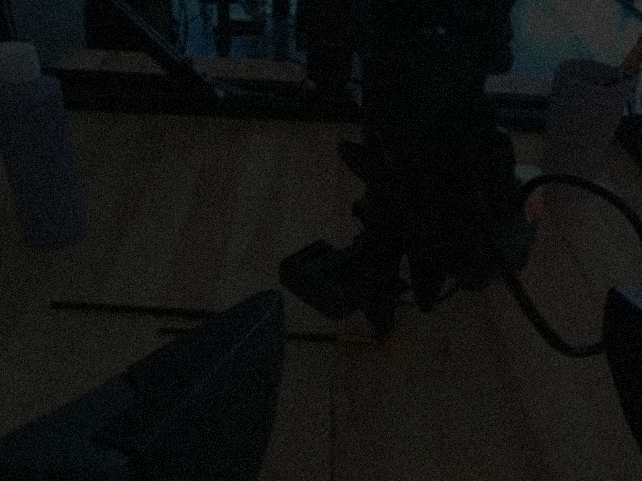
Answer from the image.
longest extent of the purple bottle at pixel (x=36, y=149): 6.5 inches
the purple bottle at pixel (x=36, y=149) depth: 18.6 inches
